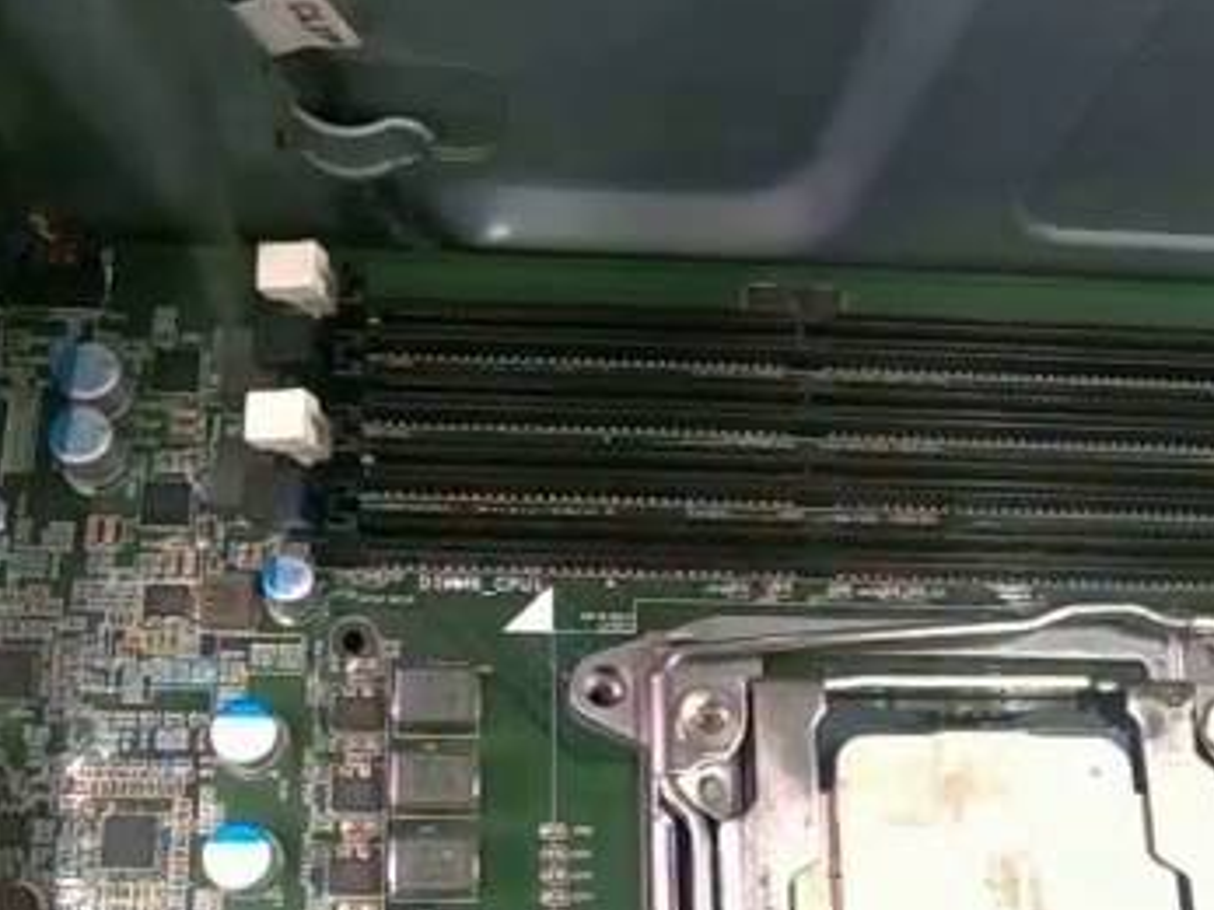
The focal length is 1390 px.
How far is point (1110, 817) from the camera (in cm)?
17.5
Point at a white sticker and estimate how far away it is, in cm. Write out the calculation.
Pixel: (292, 22)
Opposite edges: (243, 19), (344, 19)
Apparent span = 344 - 243 = 101 px
True span ≈ 1.1 cm
Depth = focal length * true span / apparent span = 1390 * 1.1 / 101 = 15.1 cm
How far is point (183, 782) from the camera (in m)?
0.175
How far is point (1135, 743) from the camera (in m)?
0.180
